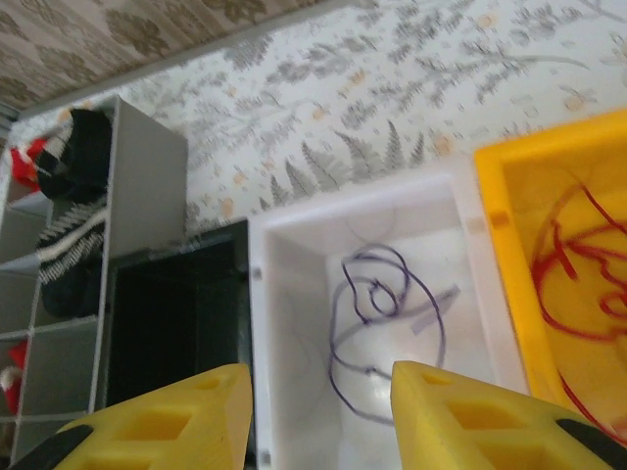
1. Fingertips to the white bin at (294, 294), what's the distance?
0.131 m.
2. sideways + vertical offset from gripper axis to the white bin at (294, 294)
Left 0.013 m and down 0.054 m.
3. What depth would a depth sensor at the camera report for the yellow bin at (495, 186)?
0.160 m.
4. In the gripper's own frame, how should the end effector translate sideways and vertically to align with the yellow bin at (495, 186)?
Right 0.074 m and up 0.023 m.
